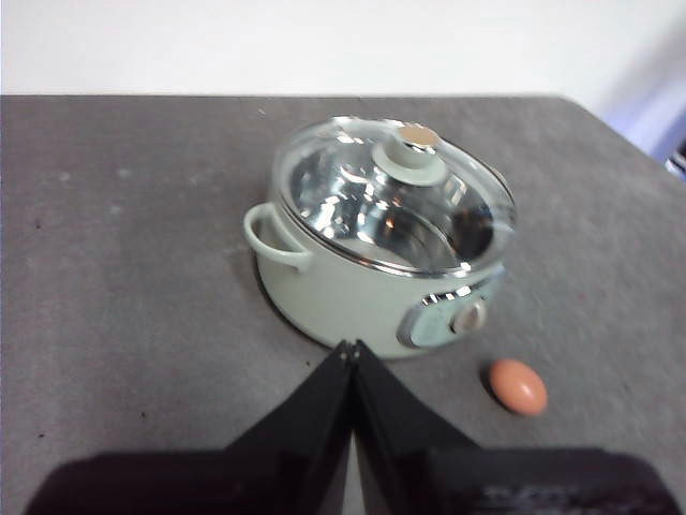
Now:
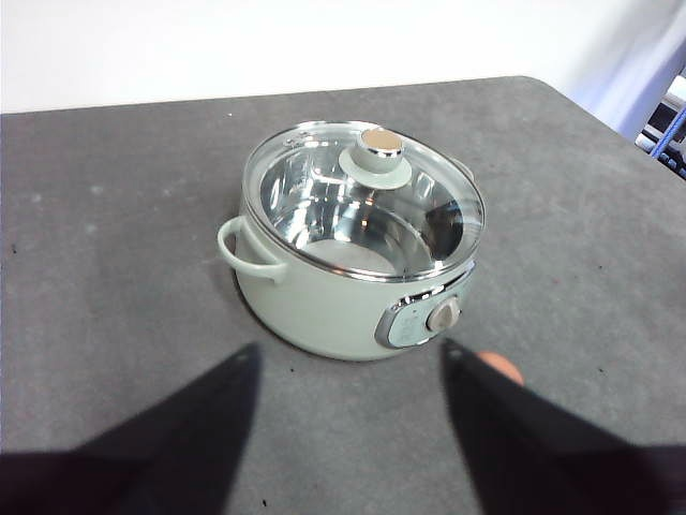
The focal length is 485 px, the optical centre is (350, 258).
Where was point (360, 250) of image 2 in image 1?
[384, 250]
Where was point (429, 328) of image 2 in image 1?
[453, 330]
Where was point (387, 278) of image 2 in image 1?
[413, 273]
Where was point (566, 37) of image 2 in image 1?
[600, 57]
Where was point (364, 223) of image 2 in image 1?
[390, 224]
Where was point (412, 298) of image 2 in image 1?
[437, 297]
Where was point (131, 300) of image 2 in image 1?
[150, 283]
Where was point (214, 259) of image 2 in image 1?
[236, 249]
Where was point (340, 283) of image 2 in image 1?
[365, 275]
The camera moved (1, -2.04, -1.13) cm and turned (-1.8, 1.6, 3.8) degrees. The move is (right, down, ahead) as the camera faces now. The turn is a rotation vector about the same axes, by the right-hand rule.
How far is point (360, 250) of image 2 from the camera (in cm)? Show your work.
In image 1: (384, 250)
Lens distortion: small
With the camera's turn undone = (384, 250) rotated by (1.8, -1.6, -3.8) degrees = (369, 233)
Disparity in y = 233 − 250 = -17 px
Pixels from centre = 233 − 258 = -25 px
Depth = (focal length × move down − pixels from centre × move ahead) ÷ disparity = (485 × (-2.04) − (-25) × (-1.13)) ÷ (-17) = (-989.4 − 28.25) ÷ (-17) = -1017.65 ÷ (-17) = 59.9 cm
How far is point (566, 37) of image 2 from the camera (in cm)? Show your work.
In image 1: (600, 57)
Lens distortion: small
With the camera's turn undone = (600, 57) rotated by (1.8, -1.6, -3.8) degrees = (572, 26)
Disparity in y = 26 − 37 = -11 px
Pixels from centre = 26 − 258 = -232 px
Depth = (focal length × move down − pixels from centre × move ahead) ÷ disparity = (485 × (-2.04) − (-232) × (-1.13)) ÷ (-11) = (-989.4 − 262.16) ÷ (-11) = -1251.56 ÷ (-11) = 113.8 cm
